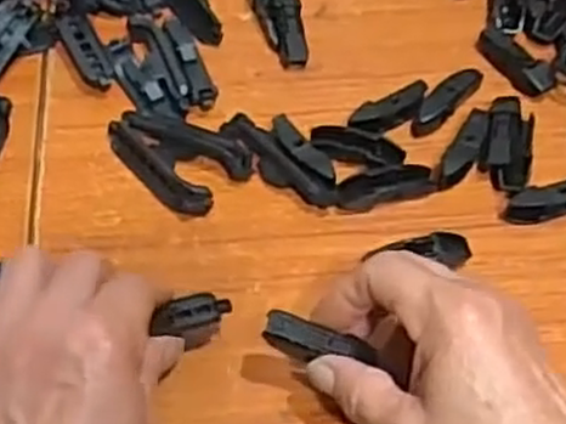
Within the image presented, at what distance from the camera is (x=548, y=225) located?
0.47 m

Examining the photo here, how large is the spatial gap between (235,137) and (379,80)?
9.8cm

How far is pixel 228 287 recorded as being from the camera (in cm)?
45.1

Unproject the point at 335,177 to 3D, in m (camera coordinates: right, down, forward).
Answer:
(0.027, -0.017, 0.479)

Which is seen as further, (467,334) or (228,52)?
(228,52)

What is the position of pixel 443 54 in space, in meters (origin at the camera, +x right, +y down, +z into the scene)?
(0.094, -0.092, 0.542)

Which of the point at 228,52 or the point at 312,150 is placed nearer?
the point at 312,150

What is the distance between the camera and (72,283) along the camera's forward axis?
0.37 meters

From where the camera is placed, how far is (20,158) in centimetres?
49.5

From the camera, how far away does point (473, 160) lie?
0.48 metres

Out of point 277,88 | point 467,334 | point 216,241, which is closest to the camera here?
point 467,334

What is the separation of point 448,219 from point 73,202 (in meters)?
0.20

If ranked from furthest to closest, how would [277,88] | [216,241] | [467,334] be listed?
[277,88] > [216,241] > [467,334]

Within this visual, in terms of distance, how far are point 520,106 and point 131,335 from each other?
10.47 inches

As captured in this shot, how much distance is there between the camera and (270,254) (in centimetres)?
46.3

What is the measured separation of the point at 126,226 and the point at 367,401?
175 mm

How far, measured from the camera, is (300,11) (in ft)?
1.80

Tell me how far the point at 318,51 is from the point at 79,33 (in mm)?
139

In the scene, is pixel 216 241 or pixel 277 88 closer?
pixel 216 241

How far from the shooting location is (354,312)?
38.7 centimetres

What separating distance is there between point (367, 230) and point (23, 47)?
22.1 cm

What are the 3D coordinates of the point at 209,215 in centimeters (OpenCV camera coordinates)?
(-3.9, 0.2, 47.6)

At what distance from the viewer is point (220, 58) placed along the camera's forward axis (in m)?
0.54
